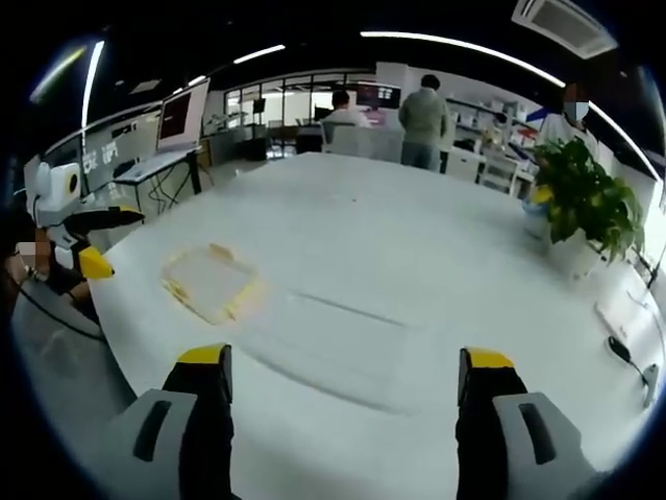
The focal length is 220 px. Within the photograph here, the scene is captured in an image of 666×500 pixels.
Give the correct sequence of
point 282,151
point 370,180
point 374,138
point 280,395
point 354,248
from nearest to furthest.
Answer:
point 280,395
point 354,248
point 370,180
point 374,138
point 282,151

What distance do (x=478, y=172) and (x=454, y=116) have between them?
114.85 inches

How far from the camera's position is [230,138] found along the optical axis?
430.9cm

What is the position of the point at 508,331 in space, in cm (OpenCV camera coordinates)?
(24.3, 11.3, 22.0)

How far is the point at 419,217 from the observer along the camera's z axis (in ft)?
1.617

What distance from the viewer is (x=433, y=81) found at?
178.3cm

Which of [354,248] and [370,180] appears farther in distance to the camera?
[370,180]

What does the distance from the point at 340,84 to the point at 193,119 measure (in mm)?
5096

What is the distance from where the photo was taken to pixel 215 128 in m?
4.471

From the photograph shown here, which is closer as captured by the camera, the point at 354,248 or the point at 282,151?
the point at 354,248

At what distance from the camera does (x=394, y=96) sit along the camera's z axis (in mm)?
2689

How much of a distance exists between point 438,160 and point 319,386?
2.702 meters

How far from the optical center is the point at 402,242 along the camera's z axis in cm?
39.8

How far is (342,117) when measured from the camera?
1977mm

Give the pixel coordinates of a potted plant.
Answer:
(587,197)

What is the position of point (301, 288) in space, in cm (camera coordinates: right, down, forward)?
(-4.2, 5.2, 29.4)

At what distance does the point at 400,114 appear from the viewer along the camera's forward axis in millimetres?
2179

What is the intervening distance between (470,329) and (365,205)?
0.387 m
